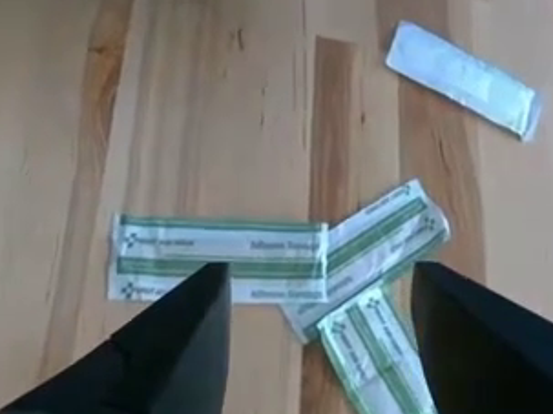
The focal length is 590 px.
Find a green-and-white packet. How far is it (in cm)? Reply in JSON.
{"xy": [398, 228], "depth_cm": 26.9}
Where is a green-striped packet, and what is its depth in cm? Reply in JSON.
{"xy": [272, 252], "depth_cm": 24.8}
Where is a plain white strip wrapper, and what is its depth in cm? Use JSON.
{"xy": [427, 57], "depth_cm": 30.4}
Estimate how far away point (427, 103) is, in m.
0.296
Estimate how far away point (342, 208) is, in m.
0.265
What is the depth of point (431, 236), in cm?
27.2
